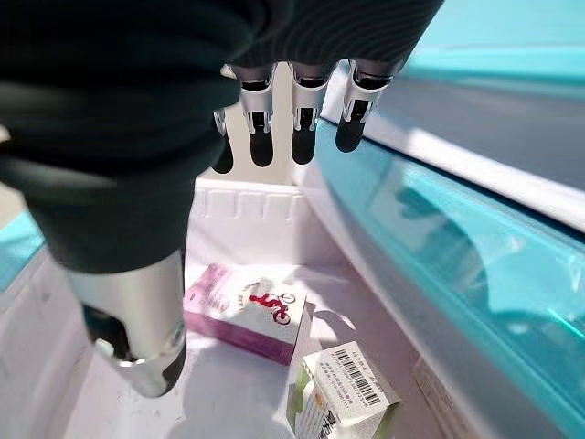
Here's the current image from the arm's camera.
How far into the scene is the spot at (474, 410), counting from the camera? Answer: Roughly 3.8 inches.
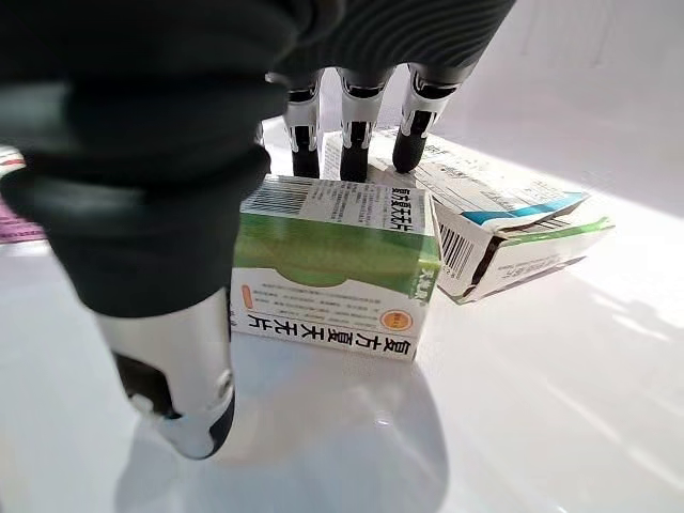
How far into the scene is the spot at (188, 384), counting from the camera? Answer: Roughly 2.6 inches.
